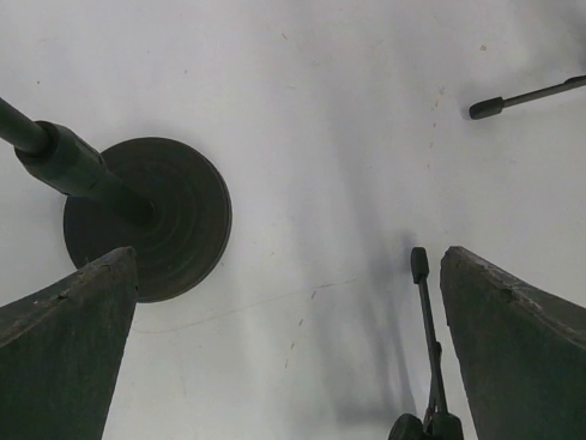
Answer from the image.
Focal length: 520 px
Seen from the camera, point (343, 74) lies at a depth of 14 inches.
The camera is separated from point (25, 80) by 15 inches.
The distance between the lens and point (174, 205) is 13 inches.
Along the camera's viewing axis, point (368, 20) is 15 inches out.
Point (177, 56) has a depth from the camera of 15 inches.
The depth at point (384, 70) is 14 inches.
